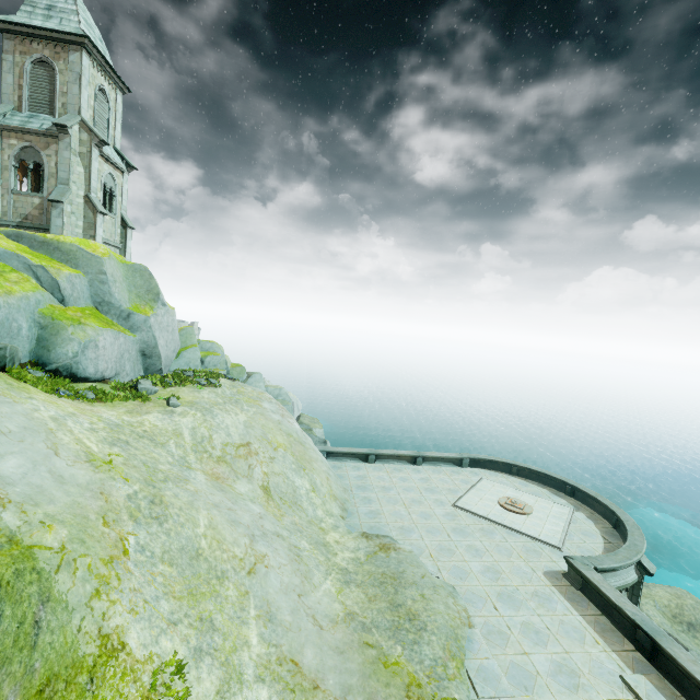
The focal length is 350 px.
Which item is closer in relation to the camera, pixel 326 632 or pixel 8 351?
pixel 326 632

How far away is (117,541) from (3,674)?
8.95 feet

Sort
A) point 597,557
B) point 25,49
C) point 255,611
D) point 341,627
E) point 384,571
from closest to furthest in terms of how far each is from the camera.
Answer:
1. point 255,611
2. point 341,627
3. point 384,571
4. point 597,557
5. point 25,49

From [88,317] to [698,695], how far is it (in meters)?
27.0

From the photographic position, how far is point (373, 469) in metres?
25.1

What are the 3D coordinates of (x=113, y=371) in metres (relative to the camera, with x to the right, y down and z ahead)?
(-12.24, 1.10, 18.09)

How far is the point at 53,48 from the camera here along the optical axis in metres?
23.2

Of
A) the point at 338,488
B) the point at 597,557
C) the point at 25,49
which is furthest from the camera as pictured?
the point at 25,49

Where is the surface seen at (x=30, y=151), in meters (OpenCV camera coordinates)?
(-21.04, -13.05, 23.02)

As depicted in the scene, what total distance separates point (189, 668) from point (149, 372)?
16.5m

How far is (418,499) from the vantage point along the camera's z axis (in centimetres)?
2138

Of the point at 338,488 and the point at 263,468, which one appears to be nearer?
the point at 263,468

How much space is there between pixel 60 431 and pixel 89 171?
72.5ft

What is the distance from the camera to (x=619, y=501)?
58031mm

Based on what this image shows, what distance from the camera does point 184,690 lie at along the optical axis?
770 cm

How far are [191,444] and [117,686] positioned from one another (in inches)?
357

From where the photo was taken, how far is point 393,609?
1216cm

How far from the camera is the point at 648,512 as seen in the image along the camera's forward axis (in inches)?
1934

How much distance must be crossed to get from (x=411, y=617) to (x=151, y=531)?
29.3 feet

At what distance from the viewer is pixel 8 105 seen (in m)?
23.0

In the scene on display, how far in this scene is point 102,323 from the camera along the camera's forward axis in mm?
17734

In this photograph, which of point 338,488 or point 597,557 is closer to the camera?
point 597,557

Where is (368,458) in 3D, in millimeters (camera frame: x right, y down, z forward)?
(1349, 8138, 26172)
